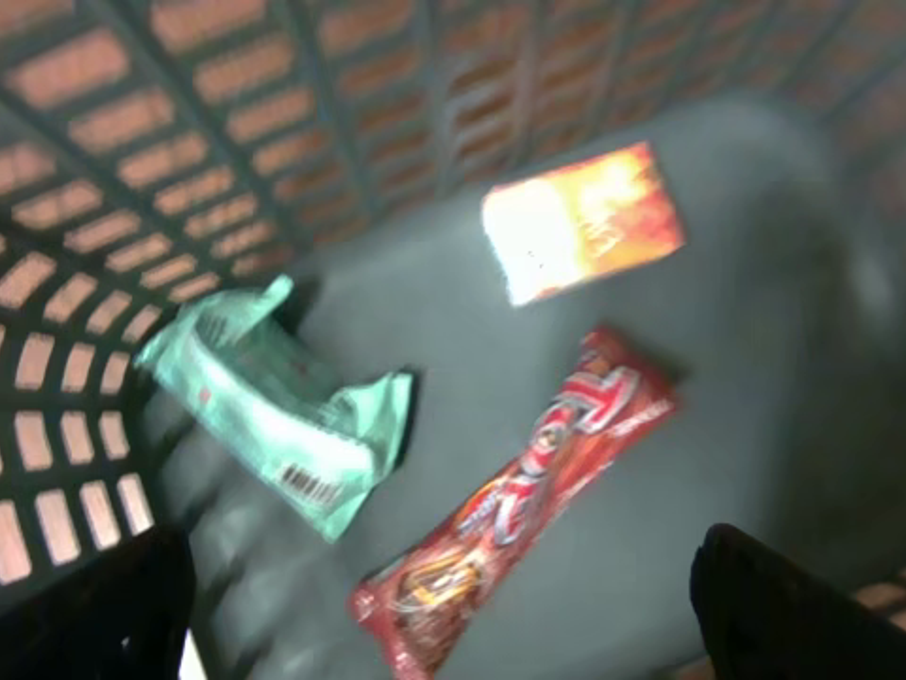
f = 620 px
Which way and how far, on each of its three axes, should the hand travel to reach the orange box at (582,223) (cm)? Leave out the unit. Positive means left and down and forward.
-6.3, +0.0, +19.2
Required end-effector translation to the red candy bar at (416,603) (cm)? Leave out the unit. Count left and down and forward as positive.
+0.9, +14.0, +11.1
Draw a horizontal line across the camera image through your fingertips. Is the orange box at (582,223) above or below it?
above
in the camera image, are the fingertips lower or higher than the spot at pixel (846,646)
higher
